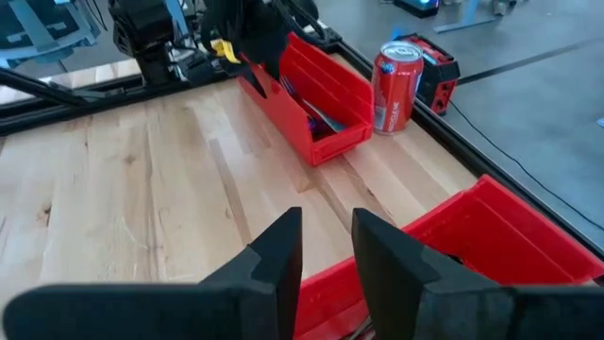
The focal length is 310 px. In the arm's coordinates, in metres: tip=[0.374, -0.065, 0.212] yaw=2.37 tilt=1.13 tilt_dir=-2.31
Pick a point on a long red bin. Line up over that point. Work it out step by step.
Long red bin: at (485, 228)
Where the gripper would land: below the image
Gap right in the image ≈ 0.154 m
Gap up in the image ≈ 0.098 m
Image right, in the arm's axes = (cos(yaw), sin(yaw)) = (cos(2.37), sin(2.37)) = (-0.717, 0.697)
Image up, in the arm's axes = (-sin(yaw), cos(yaw)) = (-0.697, -0.717)
Move = gap right × image right + gap up × image up = 0.154 × (-0.717, 0.697) + 0.098 × (-0.697, -0.717) = (-0.179, 0.037) m
New position = tip + move = (0.374, -0.065) + (-0.179, 0.037) = (0.195, -0.028) m
Distance to move = √((-0.179)² + 0.037²) = 0.183 m
Lined up before the move (within 0.02 m)? 0.183 ≥ 0.02, so no
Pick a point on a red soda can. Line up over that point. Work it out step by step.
Red soda can: at (399, 60)
Where the gripper would land: below the image
Gap right in the image ≈ 0.110 m
Gap up in the image ≈ 0.309 m
Image right, in the arm's axes = (cos(yaw), sin(yaw)) = (cos(2.37), sin(2.37)) = (-0.717, 0.697)
Image up, in the arm's axes = (-sin(yaw), cos(yaw)) = (-0.697, -0.717)
Move = gap right × image right + gap up × image up = 0.110 × (-0.717, 0.697) + 0.309 × (-0.697, -0.717) = (-0.294, -0.145) m
New position = tip + move = (0.374, -0.065) + (-0.294, -0.145) = (0.080, -0.210) m
Distance to move = √((-0.294)² + (-0.145)²) = 0.328 m
Lined up before the move (within 0.02 m)? 0.328 ≥ 0.02, so no
